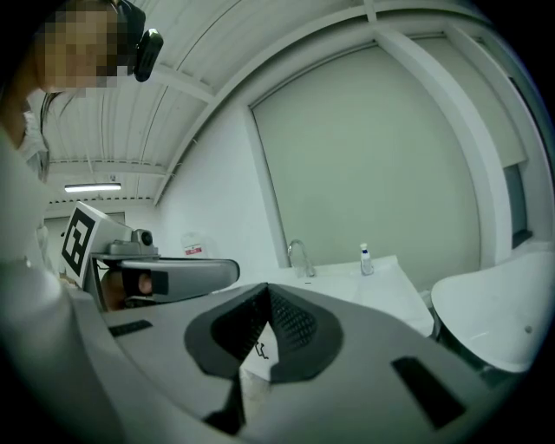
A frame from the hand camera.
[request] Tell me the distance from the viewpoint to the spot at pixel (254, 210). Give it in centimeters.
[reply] 106.0
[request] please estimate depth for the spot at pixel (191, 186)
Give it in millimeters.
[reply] 1722
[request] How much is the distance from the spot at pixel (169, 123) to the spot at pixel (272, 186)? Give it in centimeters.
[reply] 179.4
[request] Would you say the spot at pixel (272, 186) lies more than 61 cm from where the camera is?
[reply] yes
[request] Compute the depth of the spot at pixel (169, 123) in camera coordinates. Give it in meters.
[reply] 1.290
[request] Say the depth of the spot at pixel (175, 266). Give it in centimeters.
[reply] 8.9
